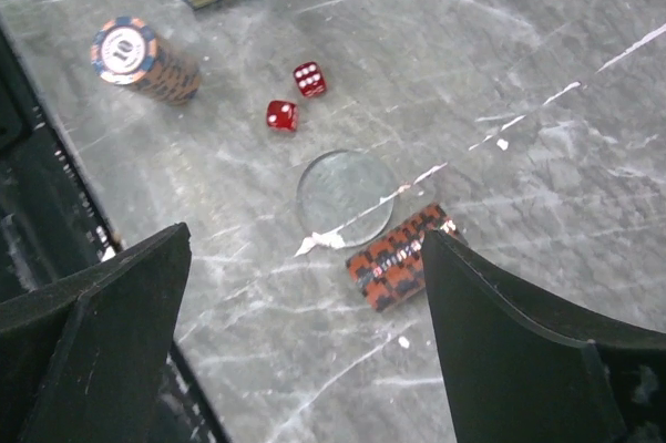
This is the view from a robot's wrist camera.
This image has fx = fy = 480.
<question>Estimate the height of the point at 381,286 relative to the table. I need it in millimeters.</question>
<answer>38 mm</answer>
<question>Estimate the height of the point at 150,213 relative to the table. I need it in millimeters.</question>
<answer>0 mm</answer>
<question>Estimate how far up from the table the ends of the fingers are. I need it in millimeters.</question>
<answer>171 mm</answer>
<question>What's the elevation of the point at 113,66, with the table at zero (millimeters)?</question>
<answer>66 mm</answer>
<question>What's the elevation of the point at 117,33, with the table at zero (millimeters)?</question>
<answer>66 mm</answer>
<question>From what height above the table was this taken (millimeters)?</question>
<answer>319 mm</answer>
